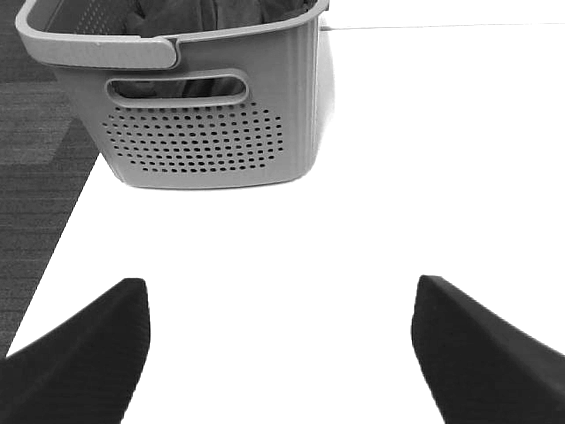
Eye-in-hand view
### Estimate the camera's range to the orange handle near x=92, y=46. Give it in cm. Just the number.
31.7

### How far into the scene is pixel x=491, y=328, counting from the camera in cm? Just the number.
9.1

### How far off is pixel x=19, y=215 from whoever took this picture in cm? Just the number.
138.4

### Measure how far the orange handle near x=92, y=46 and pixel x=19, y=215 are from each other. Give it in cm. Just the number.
127.5

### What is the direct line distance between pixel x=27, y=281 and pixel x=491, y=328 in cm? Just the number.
138.1

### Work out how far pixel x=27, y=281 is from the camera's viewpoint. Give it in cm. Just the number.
123.6

